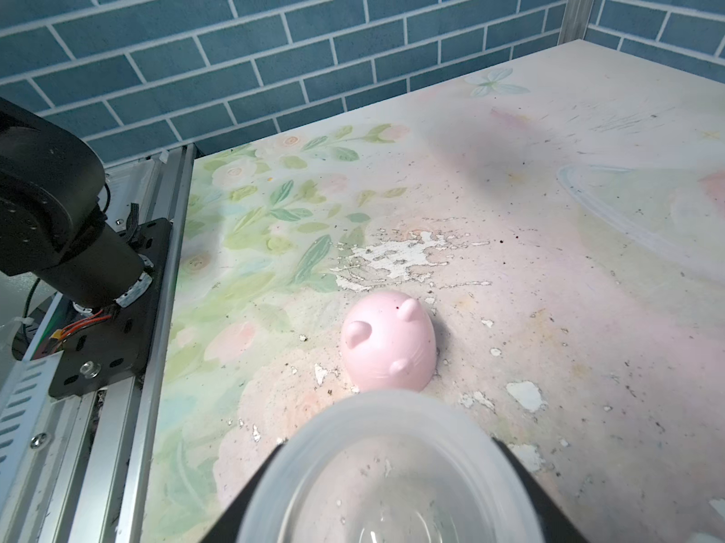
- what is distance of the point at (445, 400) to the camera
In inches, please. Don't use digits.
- eight inches
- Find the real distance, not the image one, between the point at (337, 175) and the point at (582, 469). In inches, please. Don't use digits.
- fourteen inches
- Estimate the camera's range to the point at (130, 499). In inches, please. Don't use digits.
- eight inches
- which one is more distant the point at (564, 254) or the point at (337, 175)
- the point at (337, 175)
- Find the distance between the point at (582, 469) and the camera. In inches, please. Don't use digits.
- six inches
